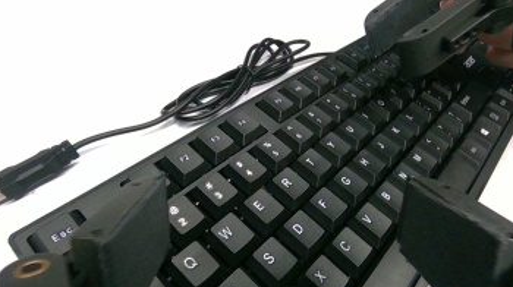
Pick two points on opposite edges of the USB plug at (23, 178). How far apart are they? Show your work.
Physical span ≈ 1.3 cm
Edges: (16, 165), (29, 189)
Apparent span = √((29 − 16)² + (189 − 165)²) = 27 px
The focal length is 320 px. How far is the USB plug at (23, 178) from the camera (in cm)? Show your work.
Distance from the camera = focal length × physical span ÷ apparent span = 320 × 1.3 ÷ 27 = 15.4 cm
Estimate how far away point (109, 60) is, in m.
0.216
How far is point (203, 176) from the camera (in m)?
0.145
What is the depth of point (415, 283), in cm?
13.4
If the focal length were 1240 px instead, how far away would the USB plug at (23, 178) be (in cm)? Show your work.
Distance from the camera = focal length × physical span ÷ apparent span = 1240 × 1.3 ÷ 27 = 59.7 cm
